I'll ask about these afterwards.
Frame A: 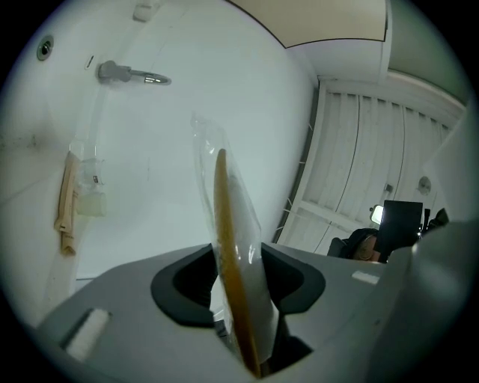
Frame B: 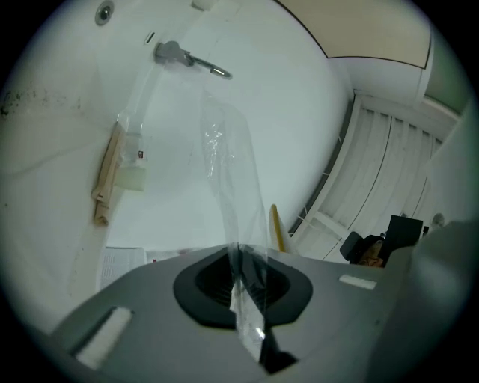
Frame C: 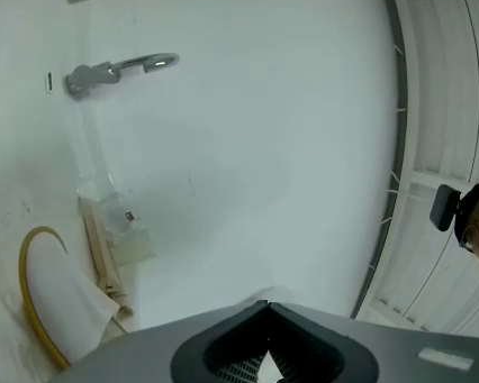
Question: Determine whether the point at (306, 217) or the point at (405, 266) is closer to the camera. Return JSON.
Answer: {"value": "point at (306, 217)"}

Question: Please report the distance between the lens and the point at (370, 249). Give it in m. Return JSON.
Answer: {"value_m": 1.40}

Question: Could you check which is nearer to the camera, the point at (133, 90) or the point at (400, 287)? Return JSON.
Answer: {"value": "point at (133, 90)"}

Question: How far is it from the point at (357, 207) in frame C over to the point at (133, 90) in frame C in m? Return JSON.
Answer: {"value_m": 1.32}

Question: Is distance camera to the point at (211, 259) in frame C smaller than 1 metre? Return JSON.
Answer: {"value": true}

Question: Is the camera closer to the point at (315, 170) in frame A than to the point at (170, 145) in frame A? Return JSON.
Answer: {"value": false}

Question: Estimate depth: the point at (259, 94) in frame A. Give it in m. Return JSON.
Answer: {"value_m": 0.63}

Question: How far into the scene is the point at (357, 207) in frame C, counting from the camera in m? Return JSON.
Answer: {"value_m": 1.02}

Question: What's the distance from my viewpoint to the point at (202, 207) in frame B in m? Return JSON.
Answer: {"value_m": 0.62}

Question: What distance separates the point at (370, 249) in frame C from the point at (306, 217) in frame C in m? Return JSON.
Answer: {"value_m": 1.30}

